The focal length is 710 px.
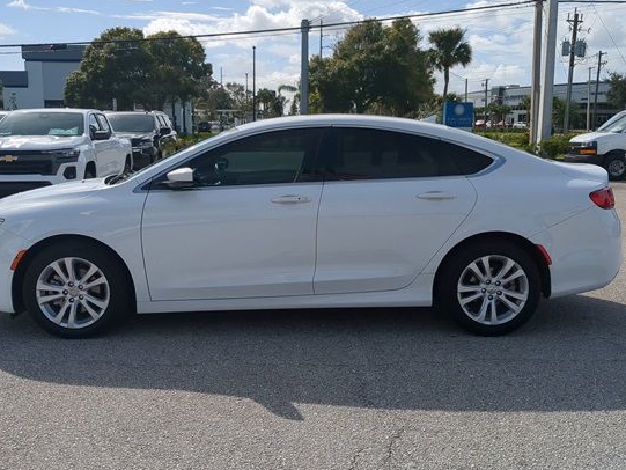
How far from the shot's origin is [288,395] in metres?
4.37

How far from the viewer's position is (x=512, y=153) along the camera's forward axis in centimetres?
561

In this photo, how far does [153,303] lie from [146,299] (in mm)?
63

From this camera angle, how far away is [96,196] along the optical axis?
538cm

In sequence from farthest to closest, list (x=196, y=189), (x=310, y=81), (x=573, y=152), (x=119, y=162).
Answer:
(x=310, y=81) → (x=573, y=152) → (x=119, y=162) → (x=196, y=189)

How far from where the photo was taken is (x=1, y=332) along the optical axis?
18.3 ft

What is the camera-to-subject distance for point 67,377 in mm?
4636

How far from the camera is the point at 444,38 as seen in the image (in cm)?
5272

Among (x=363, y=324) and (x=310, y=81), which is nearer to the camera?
(x=363, y=324)

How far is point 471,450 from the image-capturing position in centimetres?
369

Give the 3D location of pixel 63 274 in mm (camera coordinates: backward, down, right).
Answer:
(-5303, 301, -1885)

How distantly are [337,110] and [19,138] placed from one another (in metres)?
35.7

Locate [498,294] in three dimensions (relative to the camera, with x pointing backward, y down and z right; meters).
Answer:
(-5.45, 0.46, 1.42)

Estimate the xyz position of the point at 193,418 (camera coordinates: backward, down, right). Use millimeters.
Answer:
(-4035, 1050, -682)

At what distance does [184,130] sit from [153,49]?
1992cm

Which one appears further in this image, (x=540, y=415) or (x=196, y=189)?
(x=196, y=189)

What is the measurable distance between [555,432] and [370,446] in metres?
1.04

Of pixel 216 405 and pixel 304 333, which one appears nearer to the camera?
pixel 216 405

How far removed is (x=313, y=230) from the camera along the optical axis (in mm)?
5302

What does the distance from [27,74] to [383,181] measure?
269 feet

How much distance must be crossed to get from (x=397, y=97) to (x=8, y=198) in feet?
135

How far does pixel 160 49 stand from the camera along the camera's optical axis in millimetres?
51446

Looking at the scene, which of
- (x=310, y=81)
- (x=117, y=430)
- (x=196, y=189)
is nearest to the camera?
(x=117, y=430)
